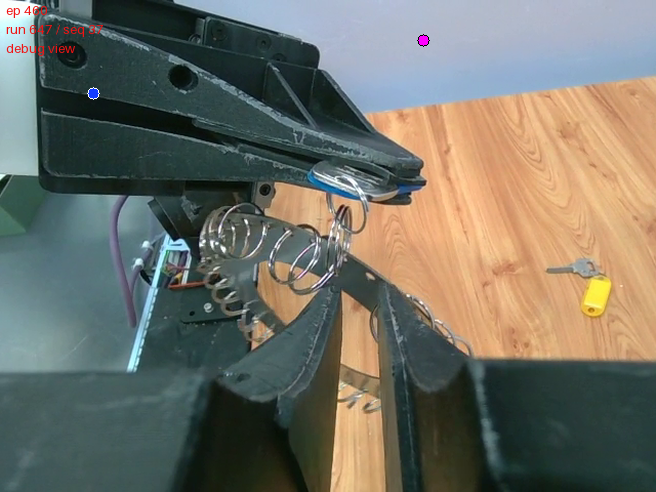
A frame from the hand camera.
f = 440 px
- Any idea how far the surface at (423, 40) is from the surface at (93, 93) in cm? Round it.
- 61 cm
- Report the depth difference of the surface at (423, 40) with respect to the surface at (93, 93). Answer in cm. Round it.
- 51 cm
